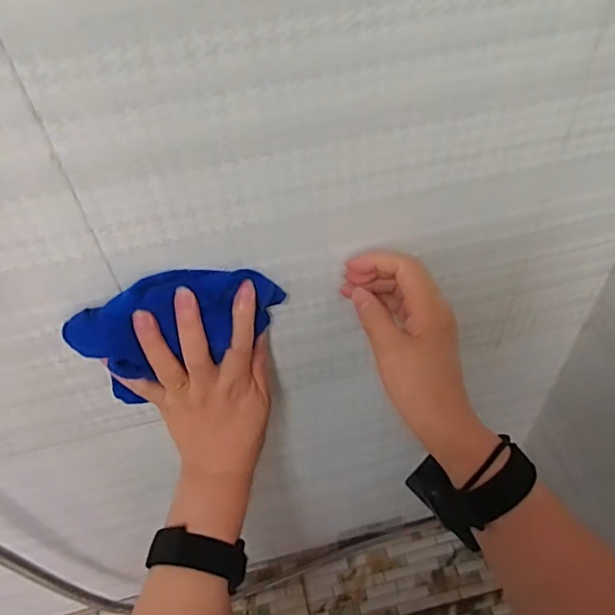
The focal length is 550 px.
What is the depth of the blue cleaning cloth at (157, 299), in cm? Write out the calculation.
Edge pixels: (111, 382), (283, 290)
Actual span ≈ 13.3 cm
Span in the image = √((283 - 111)² + (382 - 290)²) = 195 px
Distance = focal length × actual span / span in the image = 550 × 13.3 / 195 = 37.5 cm
